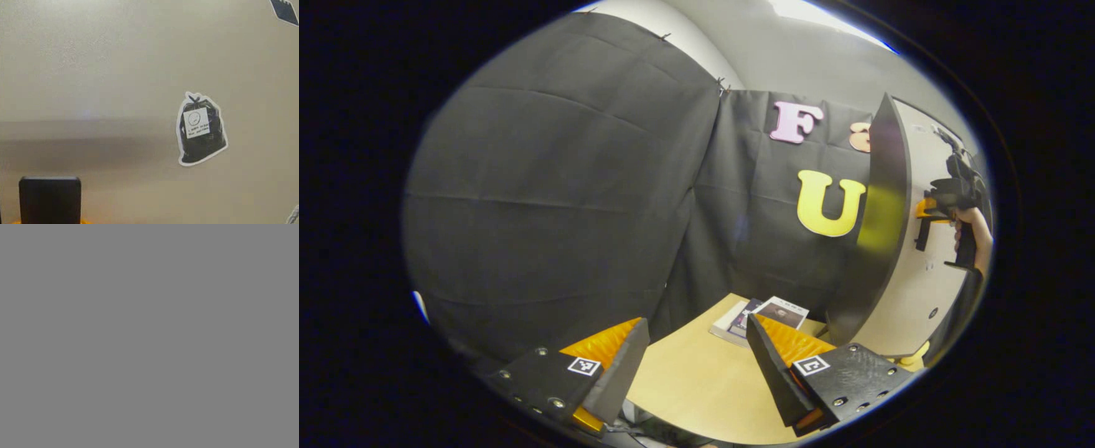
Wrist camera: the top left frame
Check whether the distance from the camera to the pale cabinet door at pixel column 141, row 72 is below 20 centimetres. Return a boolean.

true

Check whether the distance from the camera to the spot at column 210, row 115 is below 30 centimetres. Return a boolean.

true

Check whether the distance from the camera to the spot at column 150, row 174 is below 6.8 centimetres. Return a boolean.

false

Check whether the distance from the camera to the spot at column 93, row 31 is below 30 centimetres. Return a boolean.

true

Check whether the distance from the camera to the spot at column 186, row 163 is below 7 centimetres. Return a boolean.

false

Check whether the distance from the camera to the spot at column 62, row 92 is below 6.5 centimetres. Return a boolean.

false

